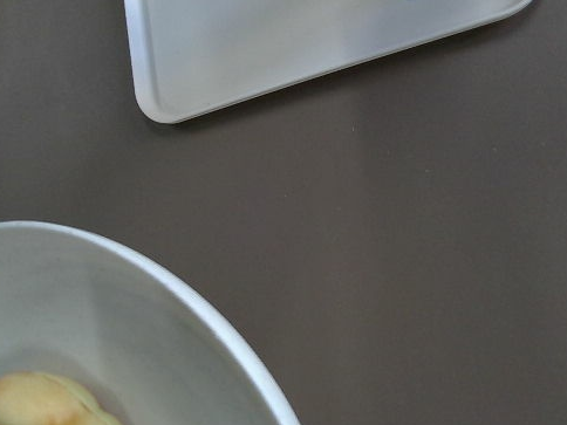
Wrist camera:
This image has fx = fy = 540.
<question>Tell me the distance from the viewpoint to the cream tray at (x=278, y=24).</question>
<answer>40.2 cm</answer>
<question>Which one is closer up, the plate at (x=125, y=304) or the point at (x=211, y=25)?</question>
<answer>the plate at (x=125, y=304)</answer>
<question>How far into the scene is the point at (x=115, y=228), counting from the camera?</question>
<answer>44.7 cm</answer>
<question>When you look at this picture and think about how far things are from the camera, which would you say is nearer, the point at (x=16, y=87) or the point at (x=356, y=169)?</question>
<answer>the point at (x=356, y=169)</answer>
<question>How far is the plate at (x=125, y=304) located from the cream tray at (x=278, y=24)?</question>
<answer>28.0 cm</answer>
<question>How far apart are the point at (x=356, y=169) and the point at (x=211, y=25) in real space, point to point?</question>
<answer>16.6 cm</answer>
